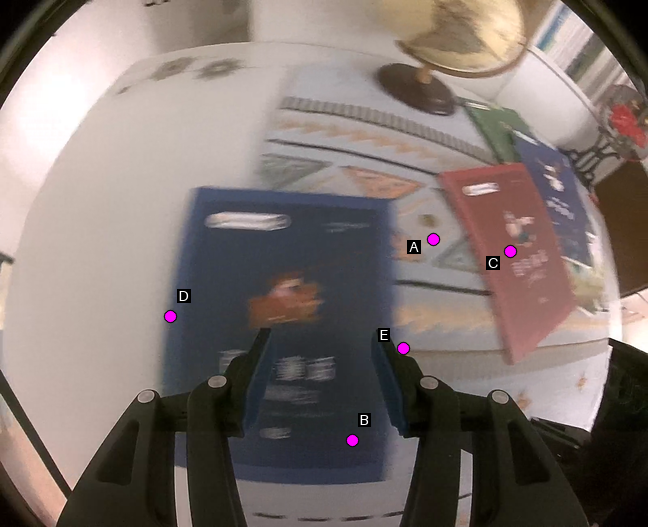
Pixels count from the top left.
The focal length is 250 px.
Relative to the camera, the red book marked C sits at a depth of twenty-two centimetres.
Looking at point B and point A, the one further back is point A.
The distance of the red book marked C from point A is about eleven centimetres.
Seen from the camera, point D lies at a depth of fifteen centimetres.
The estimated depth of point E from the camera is nineteen centimetres.
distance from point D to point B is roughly fifteen centimetres
